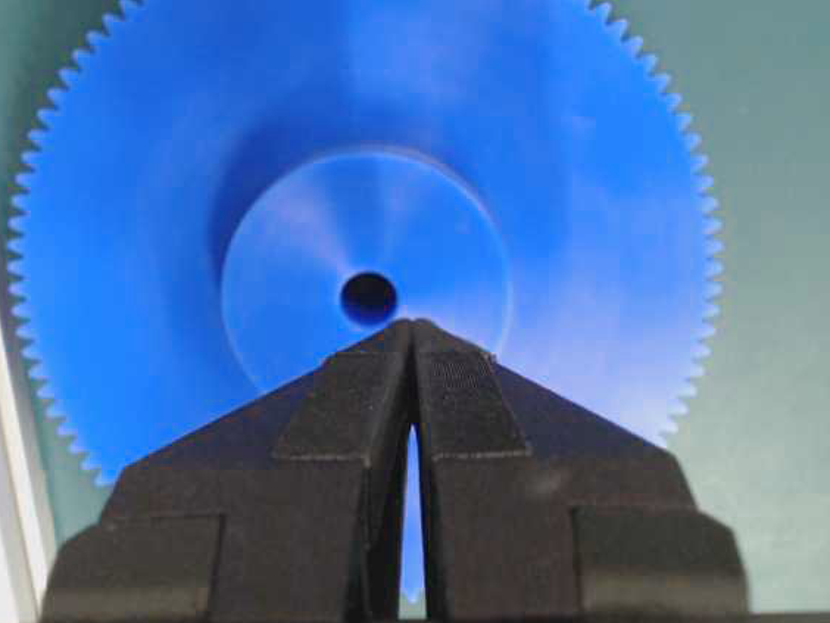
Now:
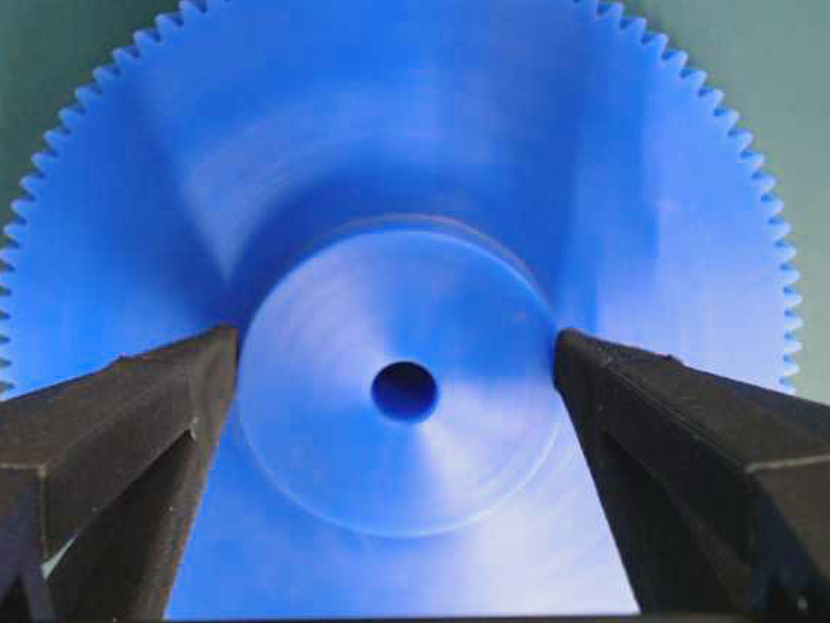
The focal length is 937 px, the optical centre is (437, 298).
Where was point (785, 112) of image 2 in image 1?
[687, 40]
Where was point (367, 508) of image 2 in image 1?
hidden
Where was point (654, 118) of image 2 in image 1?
[569, 48]
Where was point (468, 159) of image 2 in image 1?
[412, 96]
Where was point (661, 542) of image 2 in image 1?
on the gripper
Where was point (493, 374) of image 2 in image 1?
[449, 281]
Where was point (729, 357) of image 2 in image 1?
[659, 256]
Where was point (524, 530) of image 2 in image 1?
hidden
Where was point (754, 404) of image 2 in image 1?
on the gripper
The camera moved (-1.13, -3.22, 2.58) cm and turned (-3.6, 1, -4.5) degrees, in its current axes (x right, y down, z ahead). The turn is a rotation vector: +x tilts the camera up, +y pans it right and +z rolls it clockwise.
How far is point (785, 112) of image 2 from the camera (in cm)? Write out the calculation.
Same point in image 1: (687, 40)
Lens distortion: small
Corrected for the turn = (687, 40) rotated by (3.6, -1, 4.5) degrees = (696, -3)
Shift in y = -3 - 112 = -115 px
Pixels from centre = -3 - 298 = -301 px
Depth = (focal length × move down - pixels from centre × move ahead) / shift = (937 × (-3.22) - (-301) × 2.58) / (-115) = (-3017.14 - (-776.58)) / (-115) = -2240.56 / (-115) = 19.5 cm
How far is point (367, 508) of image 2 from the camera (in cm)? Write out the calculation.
Same point in image 1: hidden, so can't triangulate
Estimated depth ≈ 19.2 cm
